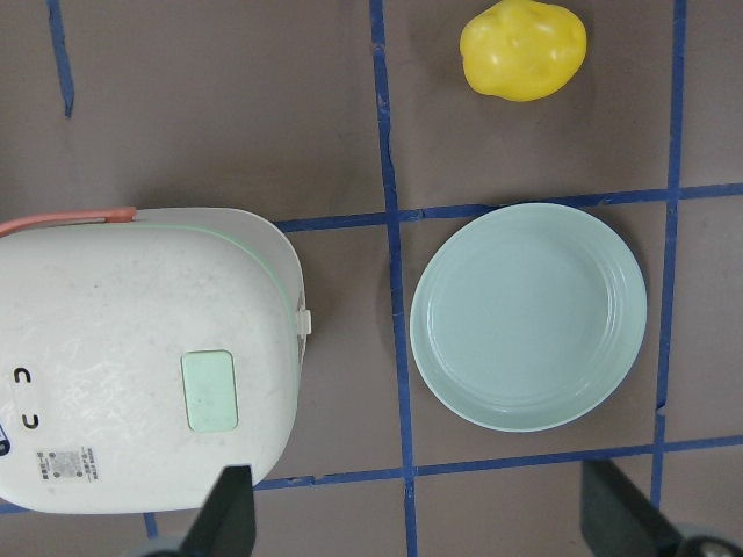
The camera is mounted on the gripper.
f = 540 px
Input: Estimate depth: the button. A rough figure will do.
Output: About 28 centimetres.
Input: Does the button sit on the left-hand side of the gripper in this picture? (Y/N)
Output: Y.
